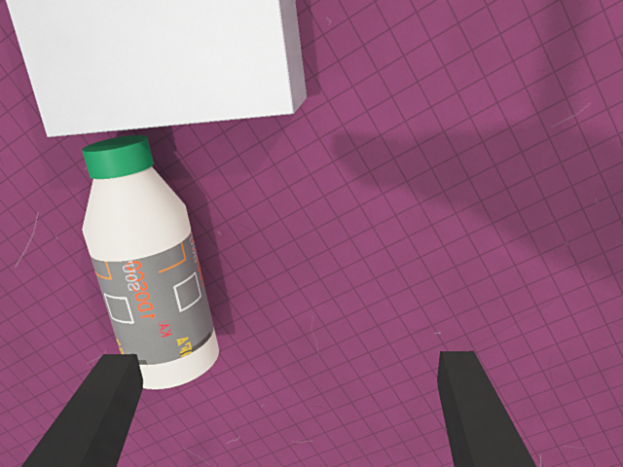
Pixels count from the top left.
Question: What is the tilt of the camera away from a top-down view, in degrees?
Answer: 25

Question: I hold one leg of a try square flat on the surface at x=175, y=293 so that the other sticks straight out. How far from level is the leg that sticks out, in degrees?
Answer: 40

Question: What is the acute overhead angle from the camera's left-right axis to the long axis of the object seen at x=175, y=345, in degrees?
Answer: 82

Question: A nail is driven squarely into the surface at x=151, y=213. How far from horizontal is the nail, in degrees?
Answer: 36

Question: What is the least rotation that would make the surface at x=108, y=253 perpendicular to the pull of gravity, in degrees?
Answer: 10

